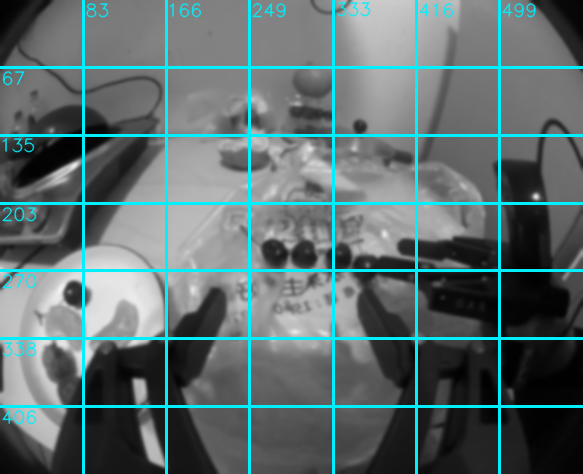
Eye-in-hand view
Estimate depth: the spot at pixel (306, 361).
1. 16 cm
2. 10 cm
1
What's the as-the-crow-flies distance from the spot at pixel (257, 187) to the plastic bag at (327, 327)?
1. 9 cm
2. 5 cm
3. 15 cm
3
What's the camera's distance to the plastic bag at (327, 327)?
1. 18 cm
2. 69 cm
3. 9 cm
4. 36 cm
1
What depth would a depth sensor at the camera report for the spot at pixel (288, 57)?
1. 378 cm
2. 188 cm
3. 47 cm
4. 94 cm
3
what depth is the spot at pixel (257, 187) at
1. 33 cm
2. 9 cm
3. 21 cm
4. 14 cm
3
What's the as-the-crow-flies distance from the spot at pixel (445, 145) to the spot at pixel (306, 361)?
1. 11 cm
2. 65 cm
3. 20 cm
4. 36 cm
2
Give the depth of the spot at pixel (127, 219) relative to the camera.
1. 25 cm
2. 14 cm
1
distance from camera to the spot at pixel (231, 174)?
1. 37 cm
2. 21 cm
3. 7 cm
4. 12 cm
1
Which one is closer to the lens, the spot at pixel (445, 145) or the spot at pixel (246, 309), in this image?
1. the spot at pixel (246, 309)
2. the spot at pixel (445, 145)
1
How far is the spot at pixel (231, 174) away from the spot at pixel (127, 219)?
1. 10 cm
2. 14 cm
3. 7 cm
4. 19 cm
4
